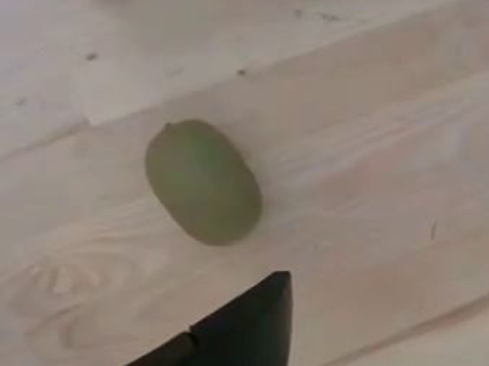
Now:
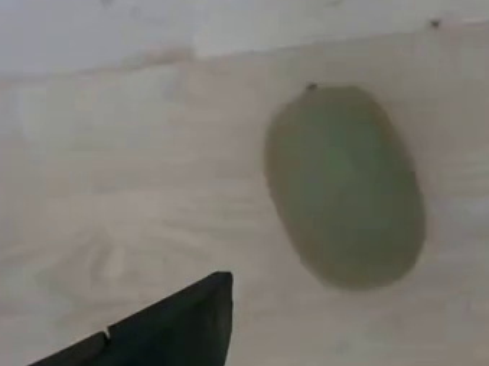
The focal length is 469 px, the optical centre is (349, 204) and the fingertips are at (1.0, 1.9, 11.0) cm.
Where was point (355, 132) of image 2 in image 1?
[200, 146]
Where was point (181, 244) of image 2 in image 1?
[109, 253]
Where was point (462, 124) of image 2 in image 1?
[275, 129]
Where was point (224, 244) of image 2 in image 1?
[140, 245]
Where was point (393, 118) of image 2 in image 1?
[229, 135]
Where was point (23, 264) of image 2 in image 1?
out of view
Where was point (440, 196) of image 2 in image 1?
[271, 179]
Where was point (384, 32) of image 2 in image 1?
[210, 83]
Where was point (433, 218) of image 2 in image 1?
[270, 195]
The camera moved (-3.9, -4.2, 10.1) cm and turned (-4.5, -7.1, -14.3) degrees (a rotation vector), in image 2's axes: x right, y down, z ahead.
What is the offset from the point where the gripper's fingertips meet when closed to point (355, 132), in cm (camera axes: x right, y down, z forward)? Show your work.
In image 1: (200, 146)
Lens distortion: small
With the camera's turn undone = (200, 146) rotated by (4.5, 7.1, 14.3) degrees = (283, 83)
Parallax in x = 283 - 355 = -72 px
Pixels from centre = 283 - 349 = -66 px
Depth = (focal length · move right - pixels from centre · move ahead) / parallax = (469 · (-3.9) - (-66) · 10.1) / (-72) = (-1829.1 - (-666.6)) / (-72) = -1162.5 / (-72) = 16.1 cm
Right of the camera = (x - centre x) · depth / focal length = (355 - 349) · 16.1 / 469 = 0.2 cm
Down from the camera = (y - centre y) · depth / focal length = (132 - 204) · 16.1 / 469 = -2.5 cm
Offset = (right, down, depth) - fingertips = (0.2, -2.5, 16.1) - (1.0, 1.9, 11.0) = (-0.8, -4.4, 5.1) cm
Between the fingers? no
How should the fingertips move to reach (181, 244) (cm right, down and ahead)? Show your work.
In image 1: (109, 253)
Lens distortion: small
With the camera's turn undone = (109, 253) rotated by (4.5, 7.1, 14.3) degrees = (178, 164)
Parallax in y = 164 - 244 = -80 px
Pixels from centre = 164 - 204 = -40 px
Depth = (focal length · move down - pixels from centre · move ahead) / parallax = (469 · (-4.2) - (-40) · 10.1) / (-80) = (-1969.8 - (-404)) / (-80) = -1565.8 / (-80) = 19.6 cm
Right of the camera = (x - centre x) · depth / focal length = (181 - 349) · 19.6 / 469 = -7.0 cm
Down from the camera = (y - centre y) · depth / focal length = (244 - 204) · 19.6 / 469 = 1.7 cm
Offset = (right, down, depth) - fingertips = (-7.0, 1.7, 19.6) - (1.0, 1.9, 11.0) = (-8.0, -0.2, 8.6) cm
Between the fingers? no
